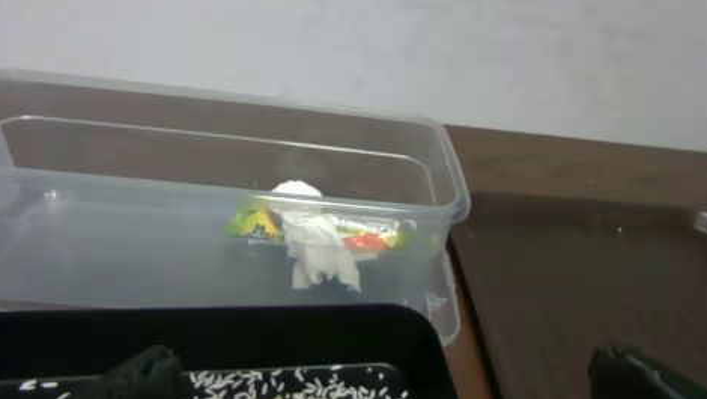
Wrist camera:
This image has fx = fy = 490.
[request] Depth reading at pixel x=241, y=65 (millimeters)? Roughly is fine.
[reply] 570mm
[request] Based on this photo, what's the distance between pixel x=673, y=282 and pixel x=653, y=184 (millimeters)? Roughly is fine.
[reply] 194mm
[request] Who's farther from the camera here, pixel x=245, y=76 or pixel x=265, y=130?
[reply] pixel x=245, y=76
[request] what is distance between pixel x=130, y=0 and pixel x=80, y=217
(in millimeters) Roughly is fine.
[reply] 369mm
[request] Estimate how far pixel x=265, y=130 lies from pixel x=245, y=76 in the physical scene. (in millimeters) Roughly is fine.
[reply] 237mm
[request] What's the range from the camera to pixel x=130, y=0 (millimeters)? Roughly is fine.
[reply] 534mm
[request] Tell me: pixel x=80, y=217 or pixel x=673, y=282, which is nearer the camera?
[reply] pixel x=80, y=217
